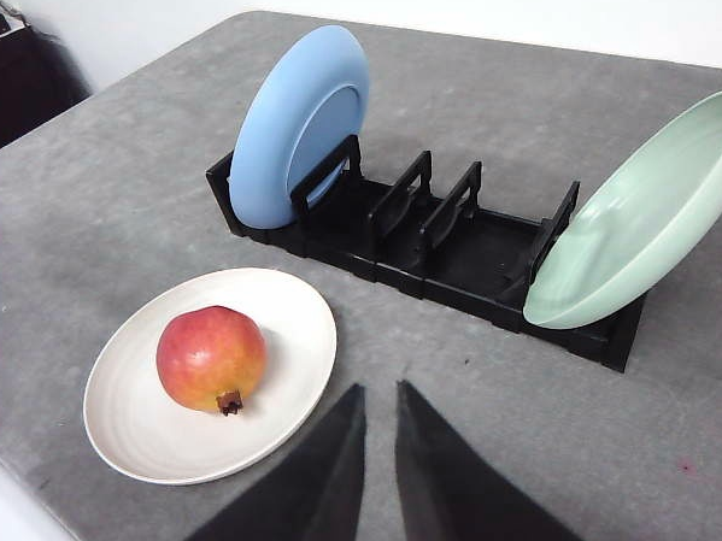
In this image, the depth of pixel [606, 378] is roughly 39.7cm.
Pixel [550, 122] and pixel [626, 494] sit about 44.3cm from each other.
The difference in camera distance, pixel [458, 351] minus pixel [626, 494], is 9.9cm.
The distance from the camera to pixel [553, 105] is 66.7cm.
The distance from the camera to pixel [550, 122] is 64.3cm.
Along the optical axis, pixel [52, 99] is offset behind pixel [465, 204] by 118.9cm.
